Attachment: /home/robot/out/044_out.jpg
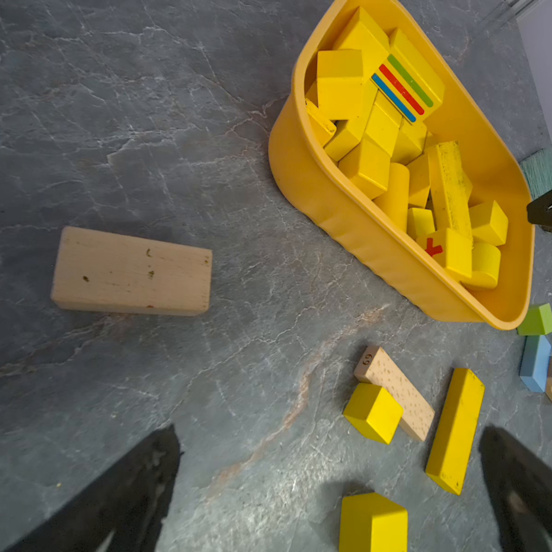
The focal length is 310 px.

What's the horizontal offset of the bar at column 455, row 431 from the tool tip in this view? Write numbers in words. one hundred eleven millimetres to the right
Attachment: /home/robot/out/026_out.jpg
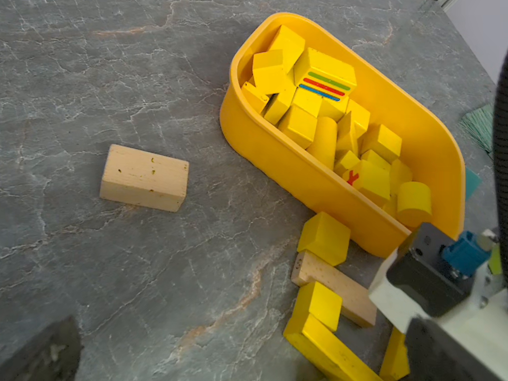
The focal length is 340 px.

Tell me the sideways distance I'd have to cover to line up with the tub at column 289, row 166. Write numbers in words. forty-nine millimetres to the right
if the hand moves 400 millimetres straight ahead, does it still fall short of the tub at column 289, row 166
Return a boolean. false
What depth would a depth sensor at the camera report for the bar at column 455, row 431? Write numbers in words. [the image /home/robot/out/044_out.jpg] two hundred fifty-five millimetres
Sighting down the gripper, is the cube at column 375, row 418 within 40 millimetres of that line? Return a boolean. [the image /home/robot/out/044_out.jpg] false
